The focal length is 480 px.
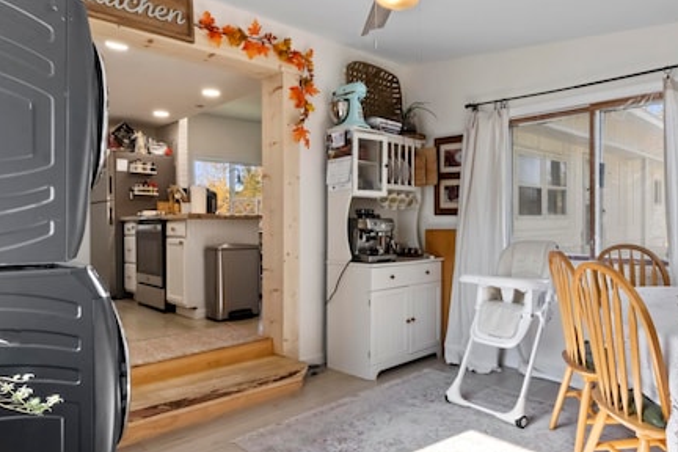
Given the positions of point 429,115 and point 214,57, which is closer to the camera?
point 214,57

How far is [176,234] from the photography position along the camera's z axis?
15.9 feet

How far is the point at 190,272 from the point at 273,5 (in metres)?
2.63

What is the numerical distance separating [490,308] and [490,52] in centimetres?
209

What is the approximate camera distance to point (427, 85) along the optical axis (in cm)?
418

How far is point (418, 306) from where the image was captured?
12.3 feet

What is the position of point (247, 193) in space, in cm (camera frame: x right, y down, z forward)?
(-124, -45, 691)

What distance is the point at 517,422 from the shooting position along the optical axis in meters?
2.58

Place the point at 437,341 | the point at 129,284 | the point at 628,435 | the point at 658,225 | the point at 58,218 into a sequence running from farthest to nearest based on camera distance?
the point at 129,284
the point at 437,341
the point at 658,225
the point at 628,435
the point at 58,218

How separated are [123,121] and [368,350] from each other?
4959 mm

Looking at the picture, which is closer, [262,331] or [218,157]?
[262,331]

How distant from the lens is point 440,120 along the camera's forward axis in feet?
13.4

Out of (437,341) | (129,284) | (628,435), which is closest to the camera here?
(628,435)

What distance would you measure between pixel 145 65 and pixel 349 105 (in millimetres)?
1913

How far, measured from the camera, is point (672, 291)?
7.09ft

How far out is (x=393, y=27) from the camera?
10.9 ft

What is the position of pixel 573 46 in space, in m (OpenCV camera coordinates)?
(1.70, -1.30, 3.30)

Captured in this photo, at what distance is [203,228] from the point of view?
4.77 m

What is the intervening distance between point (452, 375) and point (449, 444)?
110 cm

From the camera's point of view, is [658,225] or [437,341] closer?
[658,225]

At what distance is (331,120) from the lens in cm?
380

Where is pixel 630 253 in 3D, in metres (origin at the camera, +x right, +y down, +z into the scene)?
(1.89, 0.18, 2.94)

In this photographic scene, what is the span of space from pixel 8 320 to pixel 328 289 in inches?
97.9
